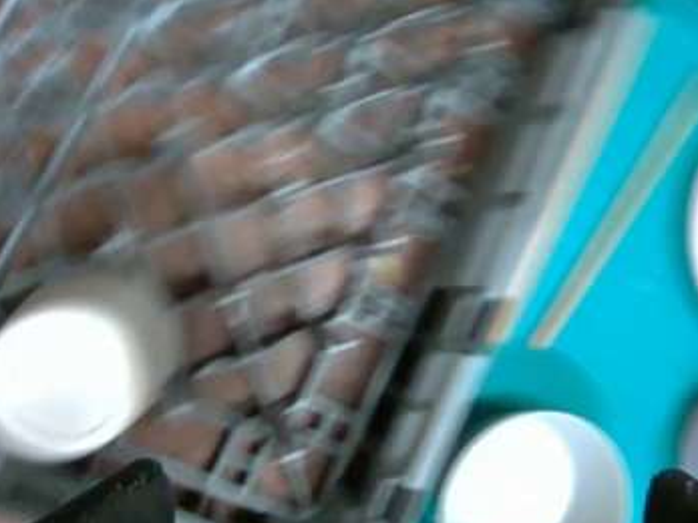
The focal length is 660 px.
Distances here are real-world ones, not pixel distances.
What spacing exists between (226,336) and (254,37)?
163mm

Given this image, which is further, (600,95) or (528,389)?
(528,389)

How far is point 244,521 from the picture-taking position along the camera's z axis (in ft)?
1.188

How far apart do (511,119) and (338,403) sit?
0.634ft

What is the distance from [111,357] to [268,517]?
6.14 inches

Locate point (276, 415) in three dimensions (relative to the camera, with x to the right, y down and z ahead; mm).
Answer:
(-39, 85, 368)

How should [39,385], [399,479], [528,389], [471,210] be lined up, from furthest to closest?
[528,389] > [471,210] > [399,479] > [39,385]

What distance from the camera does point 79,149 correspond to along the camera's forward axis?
0.342 m

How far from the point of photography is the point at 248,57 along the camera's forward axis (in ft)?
1.177

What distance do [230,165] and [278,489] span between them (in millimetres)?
181

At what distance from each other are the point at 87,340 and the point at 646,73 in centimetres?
37.6

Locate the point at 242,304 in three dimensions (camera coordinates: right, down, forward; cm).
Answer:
(-5.8, 2.4, 36.6)

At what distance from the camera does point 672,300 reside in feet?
1.419

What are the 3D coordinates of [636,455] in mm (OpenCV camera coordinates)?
(197, 133, 430)

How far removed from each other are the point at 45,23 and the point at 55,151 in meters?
0.063

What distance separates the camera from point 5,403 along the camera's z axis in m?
0.242

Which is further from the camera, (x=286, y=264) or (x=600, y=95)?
(x=286, y=264)

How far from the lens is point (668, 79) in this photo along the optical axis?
42.6 cm

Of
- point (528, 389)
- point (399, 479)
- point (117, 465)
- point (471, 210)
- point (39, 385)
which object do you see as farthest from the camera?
point (528, 389)

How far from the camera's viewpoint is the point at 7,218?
336 mm

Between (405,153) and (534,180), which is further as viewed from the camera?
(405,153)

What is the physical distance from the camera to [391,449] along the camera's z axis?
32.6 cm

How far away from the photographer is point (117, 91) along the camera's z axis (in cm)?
34.5
